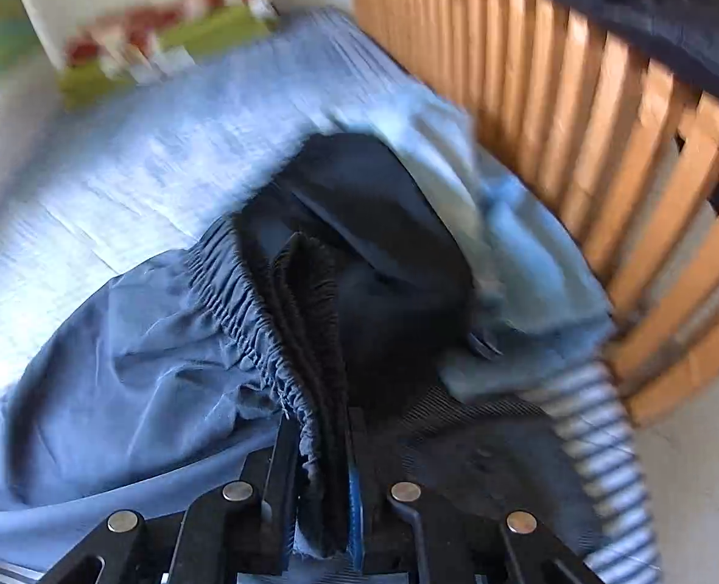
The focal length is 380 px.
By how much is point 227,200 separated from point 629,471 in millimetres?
579

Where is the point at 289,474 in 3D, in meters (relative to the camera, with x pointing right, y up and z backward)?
(-0.015, -0.041, -0.078)

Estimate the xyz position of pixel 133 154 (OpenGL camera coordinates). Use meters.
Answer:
(-0.466, 0.299, -0.658)

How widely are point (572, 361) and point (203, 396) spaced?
318mm

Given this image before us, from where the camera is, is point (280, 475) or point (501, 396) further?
point (501, 396)

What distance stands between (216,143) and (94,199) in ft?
0.856

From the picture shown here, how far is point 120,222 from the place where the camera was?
0.513m

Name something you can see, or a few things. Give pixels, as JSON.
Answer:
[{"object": "bunched elastic hem", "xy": [258, 318]}, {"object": "pants", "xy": [106, 374]}, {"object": "dark garment", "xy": [685, 21]}, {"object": "wooden slatted rail", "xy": [624, 142]}]

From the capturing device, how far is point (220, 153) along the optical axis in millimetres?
589

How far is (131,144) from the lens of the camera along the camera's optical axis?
27.35 inches

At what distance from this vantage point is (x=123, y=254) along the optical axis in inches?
18.28

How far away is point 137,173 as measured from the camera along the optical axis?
601 millimetres

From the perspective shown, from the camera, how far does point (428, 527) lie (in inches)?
2.43

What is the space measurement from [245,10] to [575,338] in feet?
4.607

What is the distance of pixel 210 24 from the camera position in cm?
104.1

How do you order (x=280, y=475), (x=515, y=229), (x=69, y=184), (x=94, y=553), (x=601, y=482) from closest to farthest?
(x=94, y=553) < (x=280, y=475) < (x=601, y=482) < (x=515, y=229) < (x=69, y=184)

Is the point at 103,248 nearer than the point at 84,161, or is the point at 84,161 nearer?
the point at 103,248

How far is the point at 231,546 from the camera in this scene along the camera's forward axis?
5.7cm
